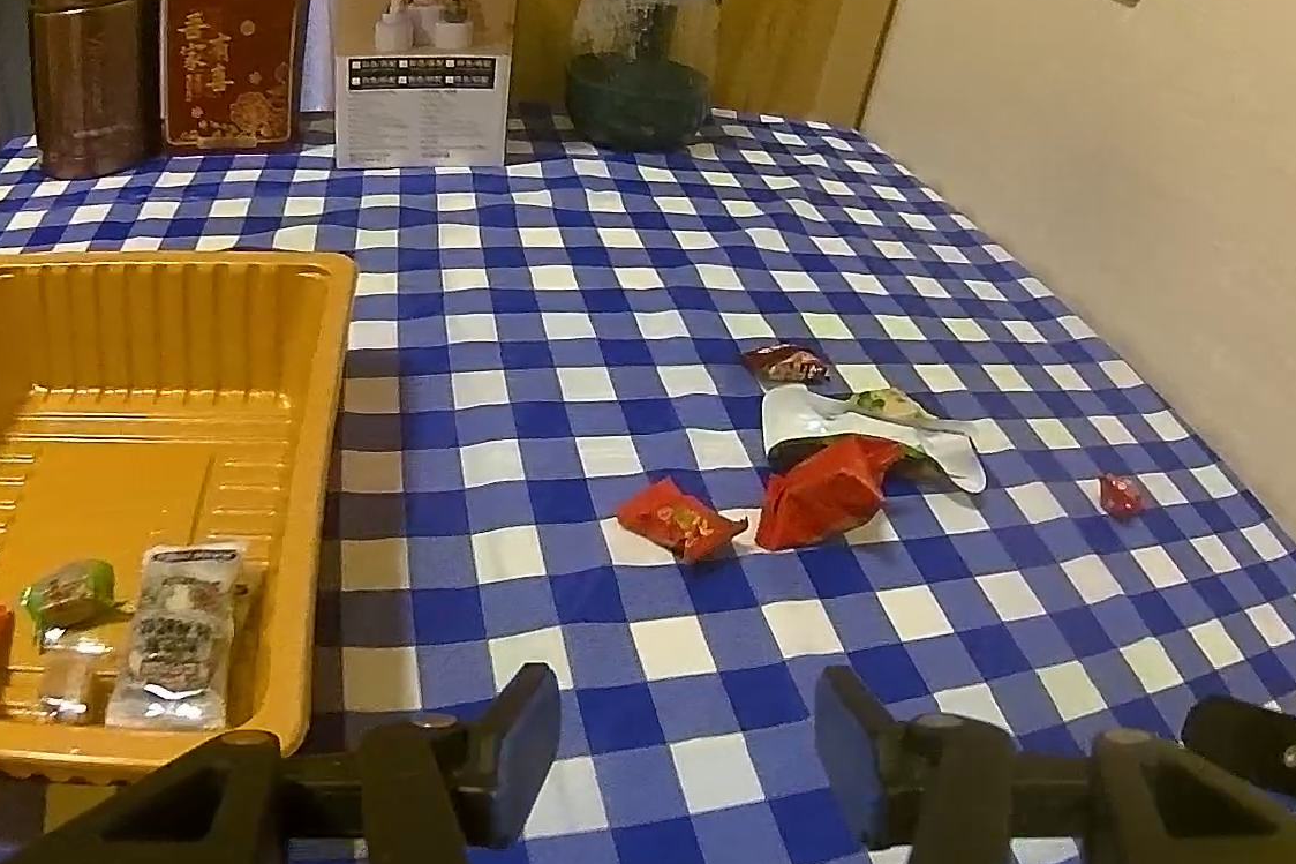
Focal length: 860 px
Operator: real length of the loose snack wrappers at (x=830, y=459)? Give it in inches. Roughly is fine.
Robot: 3
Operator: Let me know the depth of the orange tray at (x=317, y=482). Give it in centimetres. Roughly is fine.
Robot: 27
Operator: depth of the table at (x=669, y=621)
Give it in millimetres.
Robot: 335
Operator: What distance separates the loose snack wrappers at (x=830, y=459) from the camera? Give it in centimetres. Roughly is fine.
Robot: 37
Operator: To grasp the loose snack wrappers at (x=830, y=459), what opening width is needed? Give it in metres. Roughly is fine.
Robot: 0.04
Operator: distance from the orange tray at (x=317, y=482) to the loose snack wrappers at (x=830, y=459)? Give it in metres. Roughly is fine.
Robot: 0.21
